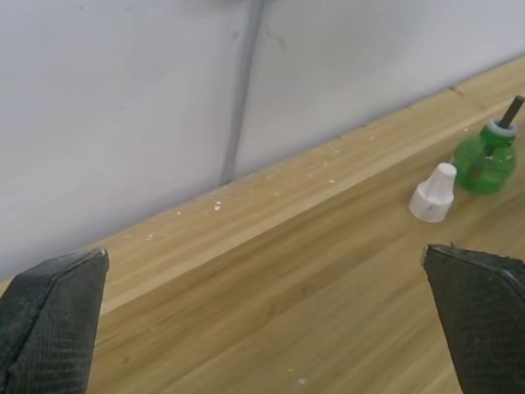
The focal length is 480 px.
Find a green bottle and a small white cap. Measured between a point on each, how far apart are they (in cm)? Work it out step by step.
Green bottle: pixel (485, 157), depth ≈ 35.9 cm
Small white cap: pixel (431, 198), depth ≈ 34.0 cm
Gap in the image plane ≈ 5.9 cm
Depth gap = 35.9 - 34.0 = 1.9 cm
Total distance = √(gap in the image plane² + depth gap²) = √(5.9² + 1.9²) = 6.2 cm
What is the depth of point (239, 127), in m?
0.340
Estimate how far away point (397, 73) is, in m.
0.422
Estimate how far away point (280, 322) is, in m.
0.276
